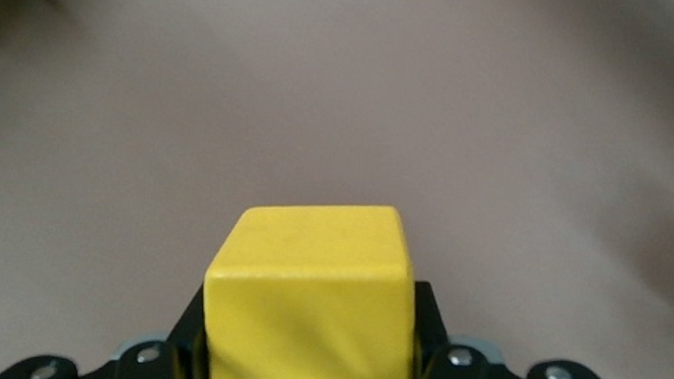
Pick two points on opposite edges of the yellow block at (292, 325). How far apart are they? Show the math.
True size ≈ 4.9 cm
Edge pixels: (206, 325), (413, 325)
Size in pixels = 413 − 206 = 207 px
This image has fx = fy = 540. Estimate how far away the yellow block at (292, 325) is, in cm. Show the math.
Depth = focal length × true size / size in pixels = 540 × 4.9 / 207 = 12.8 cm
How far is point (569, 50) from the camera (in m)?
0.59
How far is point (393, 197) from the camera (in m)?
0.60
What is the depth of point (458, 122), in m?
0.59
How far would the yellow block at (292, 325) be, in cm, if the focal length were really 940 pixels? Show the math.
Depth = focal length × true size / size in pixels = 940 × 4.9 / 207 = 22.3 cm
